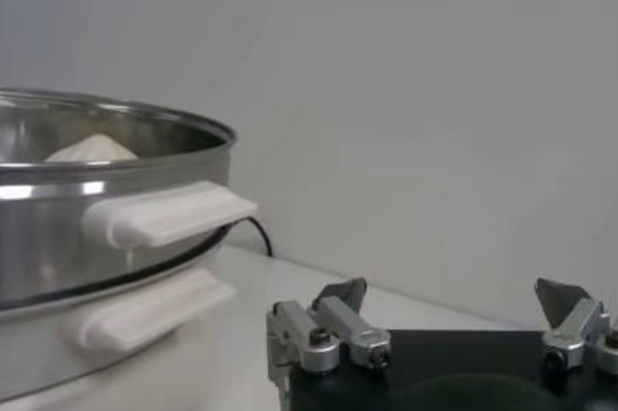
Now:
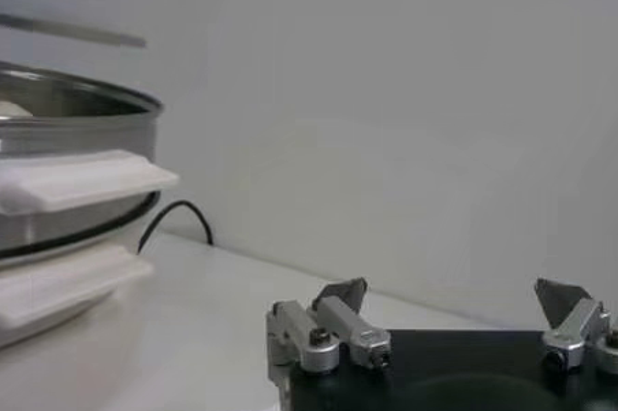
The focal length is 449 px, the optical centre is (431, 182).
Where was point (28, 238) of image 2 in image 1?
[129, 266]
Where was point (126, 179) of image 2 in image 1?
[214, 211]
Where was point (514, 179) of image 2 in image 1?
[567, 190]
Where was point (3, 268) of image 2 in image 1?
[114, 295]
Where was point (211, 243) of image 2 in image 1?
[270, 255]
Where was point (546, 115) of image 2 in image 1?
[599, 125]
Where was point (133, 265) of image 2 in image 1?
[217, 289]
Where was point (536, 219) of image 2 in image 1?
[591, 229]
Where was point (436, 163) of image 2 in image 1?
[488, 175]
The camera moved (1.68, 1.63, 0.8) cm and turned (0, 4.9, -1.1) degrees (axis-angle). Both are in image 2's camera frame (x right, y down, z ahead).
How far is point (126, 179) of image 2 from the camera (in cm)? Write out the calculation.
Match in image 1: (214, 211)
Lens distortion: small
Without the rotation = (214, 211) rotated by (0, -4.9, 1.1) degrees = (164, 208)
Parallax in x = 164 - 126 = 38 px
Pixels from centre = 164 - 431 = -267 px
Depth = (focal length * move right - pixels from centre * move ahead) / parallax = (449 * 1.68 - (-267) * 0.8) / 38 = (754.32 - (-213.6)) / 38 = 967.92 / 38 = 25.5 cm
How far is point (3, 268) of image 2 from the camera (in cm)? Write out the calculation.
Match in image 1: (114, 295)
Lens distortion: small
Without the rotation = (114, 295) rotated by (0, -4.9, 1.1) degrees = (50, 296)
Parallax in x = 50 - 3 = 47 px
Pixels from centre = 50 - 431 = -381 px
Depth = (focal length * move right - pixels from centre * move ahead) / parallax = (449 * 1.68 - (-381) * 0.8) / 47 = (754.32 - (-304.8)) / 47 = 1059.12 / 47 = 22.5 cm
